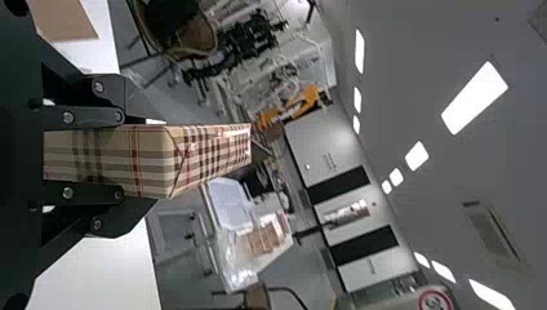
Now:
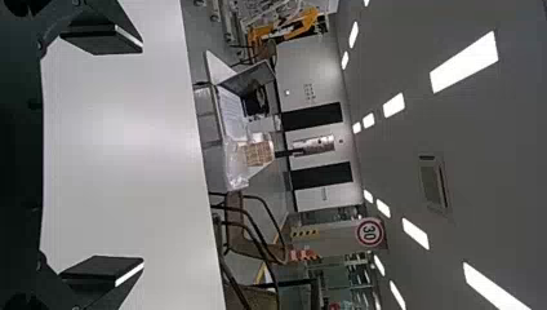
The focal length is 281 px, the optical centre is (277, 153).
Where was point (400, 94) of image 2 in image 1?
[419, 143]
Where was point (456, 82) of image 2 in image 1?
[471, 118]
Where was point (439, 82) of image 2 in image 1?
[454, 122]
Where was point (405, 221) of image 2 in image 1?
[474, 283]
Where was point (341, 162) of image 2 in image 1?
[380, 226]
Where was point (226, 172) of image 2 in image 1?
[223, 270]
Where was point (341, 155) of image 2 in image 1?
[378, 219]
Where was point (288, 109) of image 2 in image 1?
[312, 182]
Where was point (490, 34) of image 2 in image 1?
[488, 65]
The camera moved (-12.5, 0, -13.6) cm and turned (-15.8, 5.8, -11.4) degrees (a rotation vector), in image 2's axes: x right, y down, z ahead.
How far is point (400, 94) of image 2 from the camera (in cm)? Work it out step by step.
Same point in image 1: (419, 143)
Lens distortion: small
With the camera's turn undone = (419, 143) rotated by (15.8, -5.8, 11.4) degrees = (396, 91)
Disparity in x = 396 - 400 = -4 px, too small to triangulate
Estimated depth ~ 476.5 cm
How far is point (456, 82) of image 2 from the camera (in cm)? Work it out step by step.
Same point in image 1: (471, 118)
Lens distortion: small
With the camera's turn undone = (471, 118) rotated by (15.8, -5.8, 11.4) degrees = (451, 77)
Disparity in x = 451 - 456 = -5 px, too small to triangulate
Estimated depth ~ 296.9 cm
